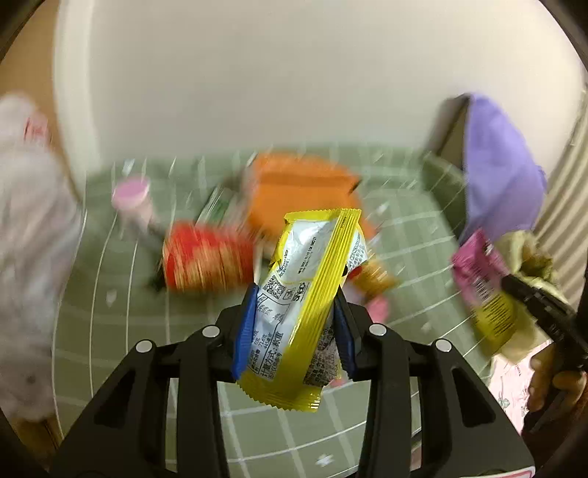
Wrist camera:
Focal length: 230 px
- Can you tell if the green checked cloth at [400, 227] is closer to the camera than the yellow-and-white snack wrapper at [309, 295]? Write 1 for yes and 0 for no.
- 0
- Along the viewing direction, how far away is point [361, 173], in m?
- about 0.322 meters
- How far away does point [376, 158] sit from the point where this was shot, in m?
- about 0.322 meters
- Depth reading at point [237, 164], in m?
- about 0.303 meters
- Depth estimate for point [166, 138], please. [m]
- about 0.261 meters
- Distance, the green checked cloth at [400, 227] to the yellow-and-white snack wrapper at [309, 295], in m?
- about 0.275 meters
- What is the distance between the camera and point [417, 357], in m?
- about 0.066 meters
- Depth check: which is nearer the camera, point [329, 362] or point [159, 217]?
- point [329, 362]
